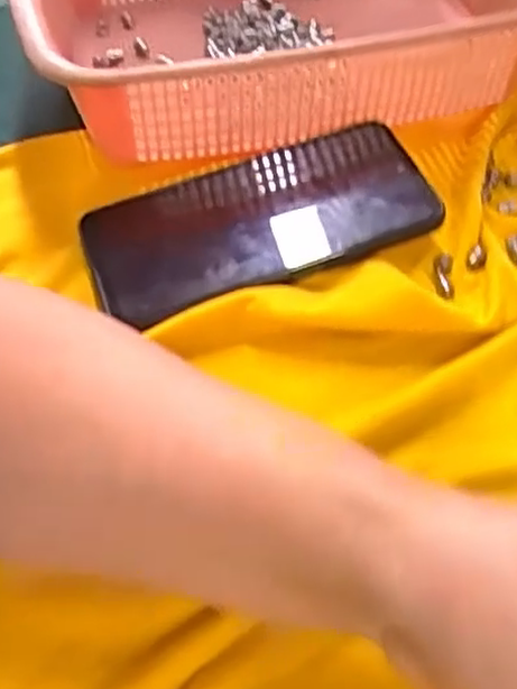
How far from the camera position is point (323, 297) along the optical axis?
34.1 centimetres

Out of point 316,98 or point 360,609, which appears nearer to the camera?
point 360,609

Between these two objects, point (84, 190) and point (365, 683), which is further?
point (84, 190)

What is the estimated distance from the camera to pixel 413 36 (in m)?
0.357

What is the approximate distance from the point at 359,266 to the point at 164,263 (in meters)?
0.089

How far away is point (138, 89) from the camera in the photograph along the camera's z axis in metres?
0.349

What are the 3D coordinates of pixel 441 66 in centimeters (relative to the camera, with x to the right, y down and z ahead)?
(9.2, -14.0, 37.9)

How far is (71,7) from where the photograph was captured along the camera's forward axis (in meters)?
0.478

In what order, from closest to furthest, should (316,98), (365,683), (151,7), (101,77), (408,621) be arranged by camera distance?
(408,621)
(365,683)
(101,77)
(316,98)
(151,7)

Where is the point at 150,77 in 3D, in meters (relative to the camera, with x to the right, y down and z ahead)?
(-0.049, -0.121, 0.343)

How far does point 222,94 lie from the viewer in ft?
1.196

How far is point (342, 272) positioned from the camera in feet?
1.146

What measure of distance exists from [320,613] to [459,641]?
0.045 metres

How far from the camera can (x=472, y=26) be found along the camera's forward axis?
1.173 ft

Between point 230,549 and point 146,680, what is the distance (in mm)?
69

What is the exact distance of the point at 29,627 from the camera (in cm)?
26.3

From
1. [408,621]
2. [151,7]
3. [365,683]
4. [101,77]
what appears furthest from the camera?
[151,7]

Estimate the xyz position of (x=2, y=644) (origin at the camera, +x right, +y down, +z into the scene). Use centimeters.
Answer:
(-8.3, 9.7, 26.0)

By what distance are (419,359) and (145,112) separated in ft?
0.579

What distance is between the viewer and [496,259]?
36.6 centimetres

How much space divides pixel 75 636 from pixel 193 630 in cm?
3.9

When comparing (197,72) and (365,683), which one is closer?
(365,683)

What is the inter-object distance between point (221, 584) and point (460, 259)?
20.5 cm
